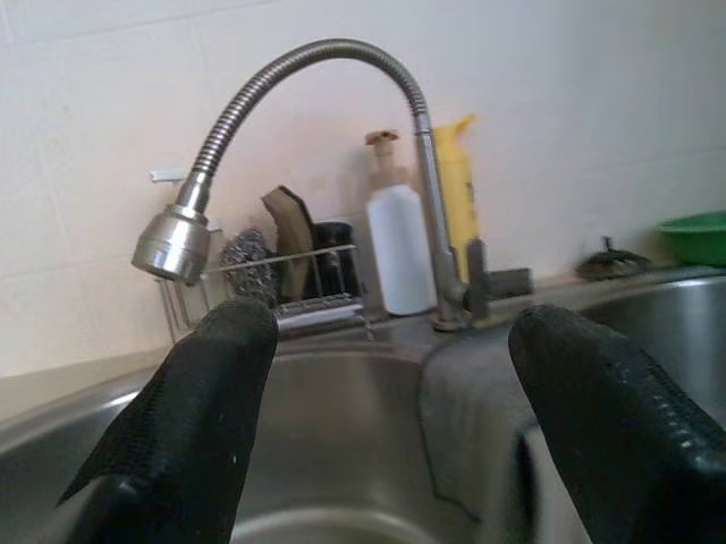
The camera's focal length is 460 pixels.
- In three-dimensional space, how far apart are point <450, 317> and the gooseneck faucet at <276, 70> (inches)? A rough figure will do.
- 10in.
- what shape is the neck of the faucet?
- it's curved into a tall arch, like an upside-down u.
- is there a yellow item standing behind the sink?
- yes, there is
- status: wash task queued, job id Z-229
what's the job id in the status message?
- the job id is Z-229.
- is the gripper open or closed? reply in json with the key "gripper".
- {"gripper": "open"}
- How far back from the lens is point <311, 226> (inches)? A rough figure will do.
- 18in.
